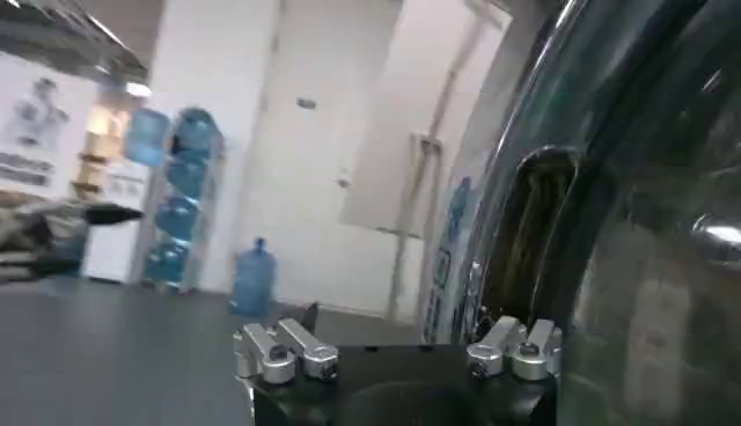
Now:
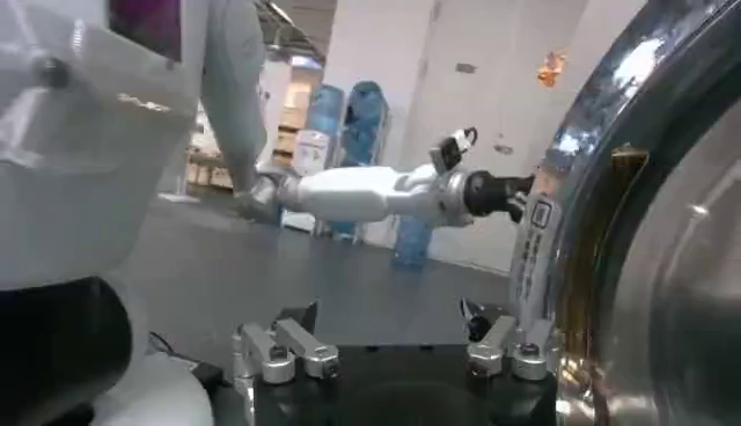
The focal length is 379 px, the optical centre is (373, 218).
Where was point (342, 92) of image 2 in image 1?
[165, 118]
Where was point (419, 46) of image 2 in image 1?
[257, 77]
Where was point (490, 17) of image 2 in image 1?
[328, 56]
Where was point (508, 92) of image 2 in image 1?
[349, 129]
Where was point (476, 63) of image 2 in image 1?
[317, 98]
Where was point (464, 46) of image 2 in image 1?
[304, 81]
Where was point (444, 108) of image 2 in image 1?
[284, 142]
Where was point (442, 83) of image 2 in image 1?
[283, 117]
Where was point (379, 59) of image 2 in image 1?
[212, 87]
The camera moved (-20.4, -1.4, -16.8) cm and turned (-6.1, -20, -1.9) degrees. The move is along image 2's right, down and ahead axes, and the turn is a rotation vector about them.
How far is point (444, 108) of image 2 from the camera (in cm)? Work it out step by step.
In image 1: (284, 142)
Lens distortion: small
With the camera's turn undone = (284, 142) rotated by (6.1, 20, 1.9) degrees = (421, 100)
Parallax in x = 421 - 444 = -23 px
Pixels from centre = 421 - 373 = 48 px
Depth = (focal length * move right - pixels from centre * move ahead) / parallax = (379 * (-20.4) - 48 * (-16.8)) / (-23) = (-7731.6 - (-806.4)) / (-23) = -6925.2 / (-23) = 301.1 cm
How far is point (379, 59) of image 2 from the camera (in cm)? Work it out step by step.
In image 1: (212, 87)
Lens distortion: small
With the camera's turn undone = (212, 87) rotated by (6.1, 20, 1.9) degrees = (354, 49)
Parallax in x = 354 - 379 = -25 px
Pixels from centre = 354 - 373 = -19 px
Depth = (focal length * move right - pixels from centre * move ahead) / parallax = (379 * (-20.4) - (-19) * (-16.8)) / (-25) = (-7731.6 - 319.2) / (-25) = -8050.8 / (-25) = 322.0 cm
